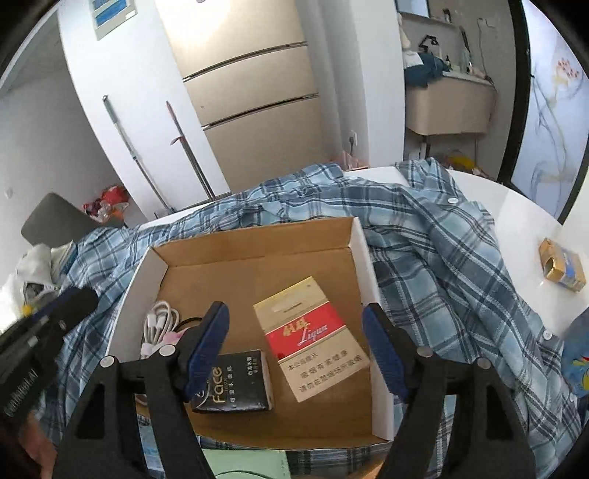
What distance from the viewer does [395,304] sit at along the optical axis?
17.9cm

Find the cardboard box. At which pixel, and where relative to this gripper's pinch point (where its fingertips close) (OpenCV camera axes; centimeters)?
(368, 280), offset (5.4, -1.1, 3.1)

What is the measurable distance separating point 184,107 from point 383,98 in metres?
1.171

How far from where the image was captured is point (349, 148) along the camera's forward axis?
4.578 feet

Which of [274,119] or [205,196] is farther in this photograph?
[205,196]

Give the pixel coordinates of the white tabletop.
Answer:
[515,220]

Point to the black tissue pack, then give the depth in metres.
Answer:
(236,383), 0.138 metres

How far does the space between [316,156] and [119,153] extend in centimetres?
140.5

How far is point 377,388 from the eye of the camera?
0.122 meters

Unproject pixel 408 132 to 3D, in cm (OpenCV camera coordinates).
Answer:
(88.0, -86.6, 141.5)

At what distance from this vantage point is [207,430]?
12.8 cm

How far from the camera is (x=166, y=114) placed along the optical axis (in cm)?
111.2

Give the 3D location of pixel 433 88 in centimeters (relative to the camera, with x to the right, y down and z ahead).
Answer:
(74.5, -84.1, 81.2)

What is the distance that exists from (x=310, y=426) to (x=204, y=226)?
0.859 ft

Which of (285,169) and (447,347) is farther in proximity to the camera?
(285,169)

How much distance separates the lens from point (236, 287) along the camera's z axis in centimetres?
22.3

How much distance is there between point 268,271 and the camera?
8.99 inches

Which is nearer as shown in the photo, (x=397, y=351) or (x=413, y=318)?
(x=397, y=351)

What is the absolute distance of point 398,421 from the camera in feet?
0.376

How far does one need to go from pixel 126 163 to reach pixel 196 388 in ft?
5.958

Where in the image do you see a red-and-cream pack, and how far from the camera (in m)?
(313,339), 0.151 m
